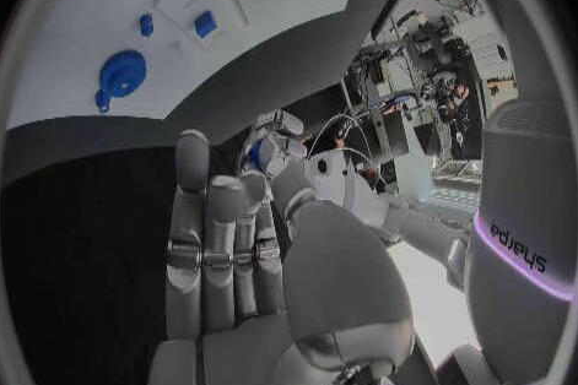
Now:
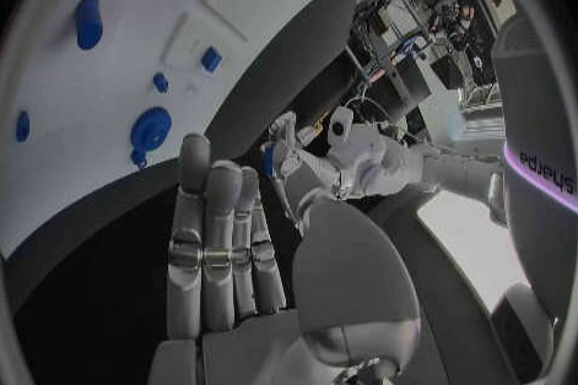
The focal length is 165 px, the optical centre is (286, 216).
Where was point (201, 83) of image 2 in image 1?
[189, 46]
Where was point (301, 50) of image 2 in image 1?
[299, 62]
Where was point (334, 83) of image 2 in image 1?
[322, 111]
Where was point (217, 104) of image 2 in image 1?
[200, 79]
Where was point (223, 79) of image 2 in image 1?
[213, 52]
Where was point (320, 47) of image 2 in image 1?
[319, 67]
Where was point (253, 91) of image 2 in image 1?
[241, 81]
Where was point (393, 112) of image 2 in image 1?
[371, 157]
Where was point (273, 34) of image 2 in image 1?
[276, 31]
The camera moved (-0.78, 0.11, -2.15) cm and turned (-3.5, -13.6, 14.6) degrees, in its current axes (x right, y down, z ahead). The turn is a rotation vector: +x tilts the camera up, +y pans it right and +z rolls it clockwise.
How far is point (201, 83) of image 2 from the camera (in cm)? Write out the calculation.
Match in image 1: (189, 46)
Lens distortion: too large to triangulate
Estimated depth ≈ 19.4 cm
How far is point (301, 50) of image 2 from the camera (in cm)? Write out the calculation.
Match in image 1: (299, 62)
Lens distortion: too large to triangulate
Estimated depth ≈ 32.3 cm
